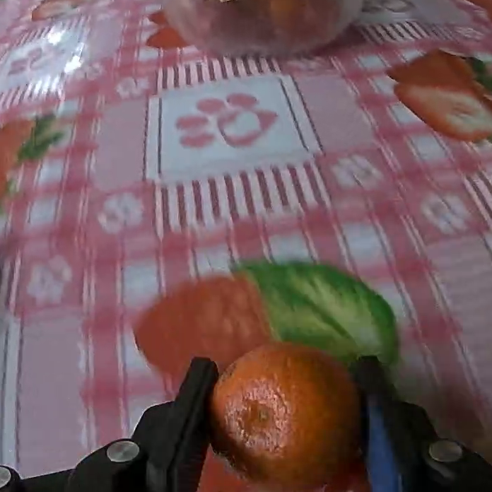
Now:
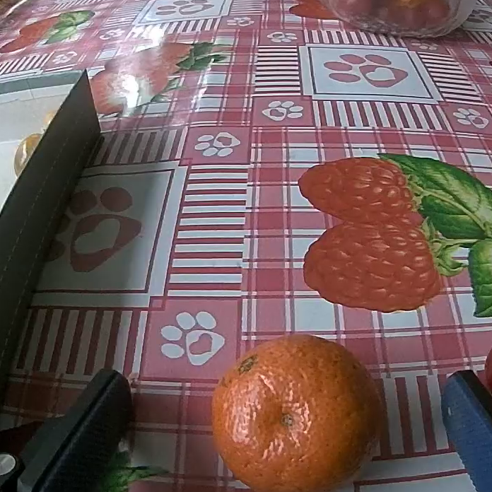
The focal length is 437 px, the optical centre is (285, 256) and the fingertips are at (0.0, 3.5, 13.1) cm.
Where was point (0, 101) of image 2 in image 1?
out of view
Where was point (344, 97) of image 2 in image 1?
[194, 174]
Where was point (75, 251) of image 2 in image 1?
out of view
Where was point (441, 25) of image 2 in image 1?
[321, 34]
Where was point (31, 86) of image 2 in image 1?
out of view
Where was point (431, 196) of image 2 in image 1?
[294, 321]
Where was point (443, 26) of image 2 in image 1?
[324, 34]
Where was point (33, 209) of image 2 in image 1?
out of view
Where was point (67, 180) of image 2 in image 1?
out of view
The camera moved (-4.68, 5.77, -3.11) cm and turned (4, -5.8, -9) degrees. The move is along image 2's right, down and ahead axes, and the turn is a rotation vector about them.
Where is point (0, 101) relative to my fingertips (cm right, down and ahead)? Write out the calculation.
Same point in image 1: out of view, so can't triangulate
Estimated depth ≈ 18.0 cm
Right of the camera ≈ -14.7 cm
Down from the camera ≈ -8.0 cm
Offset = (right, down, depth) - fingertips = (-14.7, -8.0, 18.0) - (0.0, 3.5, 13.1) = (-14.7, -11.5, 4.9) cm
Between the fingers? no
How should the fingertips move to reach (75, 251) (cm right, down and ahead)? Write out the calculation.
Same point in image 1: out of view, so can't triangulate
Estimated depth ≈ 15.4 cm
Right of the camera ≈ -8.0 cm
Down from the camera ≈ -0.2 cm
Offset = (right, down, depth) - fingertips = (-8.0, -0.2, 15.4) - (0.0, 3.5, 13.1) = (-8.0, -3.7, 2.3) cm
Between the fingers? no
